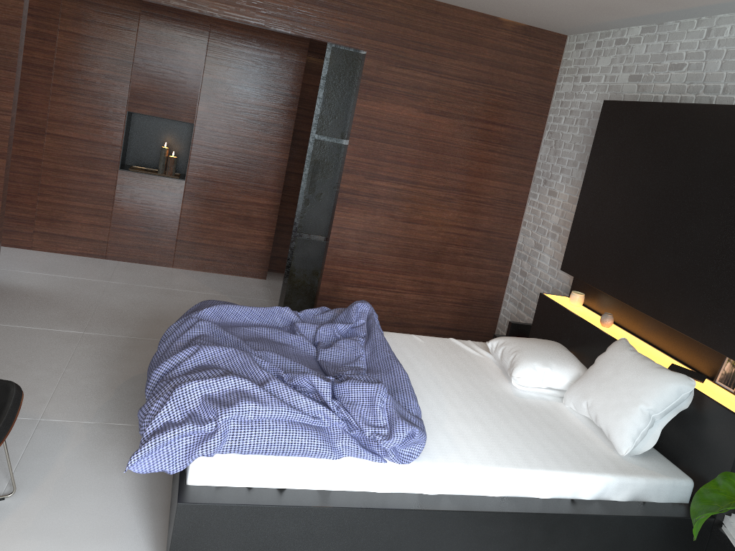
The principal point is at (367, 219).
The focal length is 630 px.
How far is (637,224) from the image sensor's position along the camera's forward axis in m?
3.48

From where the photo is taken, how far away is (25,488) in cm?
244

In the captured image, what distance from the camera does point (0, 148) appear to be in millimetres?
4024

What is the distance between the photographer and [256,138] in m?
5.62

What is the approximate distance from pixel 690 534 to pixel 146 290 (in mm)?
3921

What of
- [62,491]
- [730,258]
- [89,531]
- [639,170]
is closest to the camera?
[89,531]

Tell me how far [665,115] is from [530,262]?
5.61 feet

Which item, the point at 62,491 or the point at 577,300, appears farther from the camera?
the point at 577,300

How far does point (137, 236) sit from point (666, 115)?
4259 millimetres

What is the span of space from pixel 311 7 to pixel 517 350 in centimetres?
262

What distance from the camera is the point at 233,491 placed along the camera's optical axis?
2.14 meters

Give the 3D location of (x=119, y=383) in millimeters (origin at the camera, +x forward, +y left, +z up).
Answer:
(3402, 1331, -883)

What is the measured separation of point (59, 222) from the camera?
17.6 ft

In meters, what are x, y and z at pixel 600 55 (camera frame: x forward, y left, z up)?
(4.37, -1.61, 1.13)

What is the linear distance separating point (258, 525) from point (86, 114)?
13.6 ft

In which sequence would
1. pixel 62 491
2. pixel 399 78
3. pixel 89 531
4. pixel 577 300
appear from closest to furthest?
pixel 89 531
pixel 62 491
pixel 577 300
pixel 399 78

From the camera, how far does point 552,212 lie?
4650mm

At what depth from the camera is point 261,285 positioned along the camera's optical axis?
18.7 ft

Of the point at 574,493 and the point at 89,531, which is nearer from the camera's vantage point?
the point at 89,531

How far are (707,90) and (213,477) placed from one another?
3.08 metres

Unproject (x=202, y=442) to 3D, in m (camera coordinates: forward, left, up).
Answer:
(2.10, 0.55, -0.74)

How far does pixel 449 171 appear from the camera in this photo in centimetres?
481

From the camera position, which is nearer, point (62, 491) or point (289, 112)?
point (62, 491)
